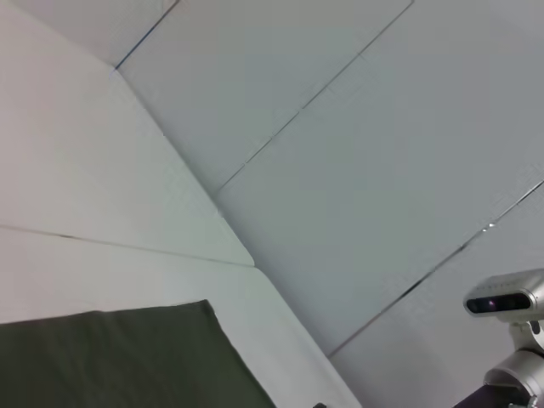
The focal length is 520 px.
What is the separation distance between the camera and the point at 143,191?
76.6 cm

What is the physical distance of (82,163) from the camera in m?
0.675

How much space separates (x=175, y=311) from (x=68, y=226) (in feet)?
0.481

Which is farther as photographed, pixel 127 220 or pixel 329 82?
pixel 329 82

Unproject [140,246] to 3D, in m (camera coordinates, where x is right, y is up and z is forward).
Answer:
(-0.153, -0.047, 0.634)

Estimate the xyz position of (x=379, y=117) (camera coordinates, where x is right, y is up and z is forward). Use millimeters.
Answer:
(202, 160, 929)

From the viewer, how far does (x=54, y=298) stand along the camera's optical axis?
0.442 m

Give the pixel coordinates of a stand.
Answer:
(506,303)

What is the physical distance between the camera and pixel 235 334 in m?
0.665

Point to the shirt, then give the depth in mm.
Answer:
(127, 356), 450 mm

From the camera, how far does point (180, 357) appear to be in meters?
0.520

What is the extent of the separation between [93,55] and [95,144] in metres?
0.411

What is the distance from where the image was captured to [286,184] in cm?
98.1

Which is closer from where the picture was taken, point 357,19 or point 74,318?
point 74,318

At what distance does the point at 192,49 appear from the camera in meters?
1.095

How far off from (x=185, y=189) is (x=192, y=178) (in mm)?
91

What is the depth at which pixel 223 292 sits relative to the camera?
2.402 ft

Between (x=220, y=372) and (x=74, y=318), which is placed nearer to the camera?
(x=74, y=318)

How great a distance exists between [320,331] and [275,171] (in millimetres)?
310
